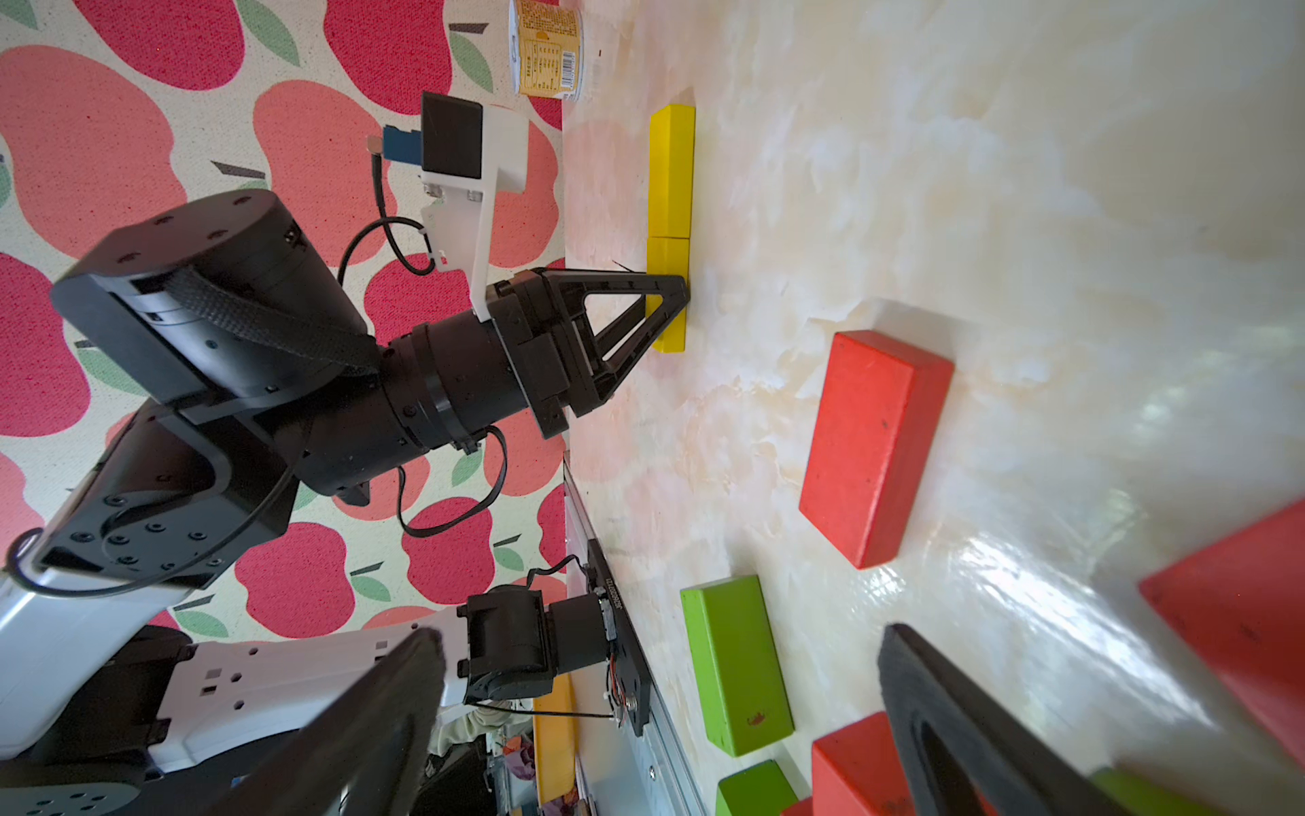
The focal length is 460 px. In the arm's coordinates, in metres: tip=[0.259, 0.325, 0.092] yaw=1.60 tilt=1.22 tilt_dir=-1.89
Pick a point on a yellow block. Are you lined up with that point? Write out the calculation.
Yellow block: pixel (673, 120)
Where the gripper would land, going straight down: (942, 579)
Gap right in the image: about -0.148 m
Gap up in the image: about 0.161 m
Image right, in the arm's axes = (cos(yaw), sin(yaw)) = (cos(1.60), sin(1.60)) = (-0.029, 1.000)
Image up, in the arm's axes = (-sin(yaw), cos(yaw)) = (-1.000, -0.029)
Move = gap right * image right + gap up * image up = -0.148 * (-0.029, 1.000) + 0.161 * (-1.000, -0.029) = (-0.157, -0.153) m
Target = tip + move = (0.259, 0.325) + (-0.157, -0.153) = (0.102, 0.172) m
Length of the move = sqrt((-0.157)^2 + (-0.153)^2) = 0.219 m
Lined up (within 0.02 m)? 0.219 >= 0.02, so no
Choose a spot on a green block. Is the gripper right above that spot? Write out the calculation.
Green block: pixel (731, 644)
Where the gripper would land, going straight down: (942, 579)
Gap right in the image: about -0.077 m
Gap up in the image: about -0.063 m
Image right, in the arm's axes = (cos(yaw), sin(yaw)) = (cos(1.60), sin(1.60)) = (-0.029, 1.000)
Image up, in the arm's axes = (-sin(yaw), cos(yaw)) = (-1.000, -0.029)
Move = gap right * image right + gap up * image up = -0.077 * (-0.029, 1.000) + (-0.063) * (-1.000, -0.029) = (0.065, -0.075) m
Target = tip + move = (0.259, 0.325) + (0.065, -0.075) = (0.324, 0.250) m
Length of the move = sqrt(0.065^2 + (-0.075)^2) = 0.099 m
Lined up (within 0.02 m)? 0.099 >= 0.02, so no
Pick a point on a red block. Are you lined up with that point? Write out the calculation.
Red block: pixel (885, 381)
Where the gripper would land, going straight down: (942, 579)
Gap right in the image: about -0.009 m
Gap up in the image: about 0.051 m
Image right, in the arm's axes = (cos(yaw), sin(yaw)) = (cos(1.60), sin(1.60)) = (-0.029, 1.000)
Image up, in the arm's axes = (-sin(yaw), cos(yaw)) = (-1.000, -0.029)
Move = gap right * image right + gap up * image up = -0.009 * (-0.029, 1.000) + 0.051 * (-1.000, -0.029) = (-0.051, -0.010) m
Target = tip + move = (0.259, 0.325) + (-0.051, -0.010) = (0.208, 0.315) m
Length of the move = sqrt((-0.051)^2 + (-0.010)^2) = 0.052 m
Lined up (within 0.02 m)? 0.052 >= 0.02, so no
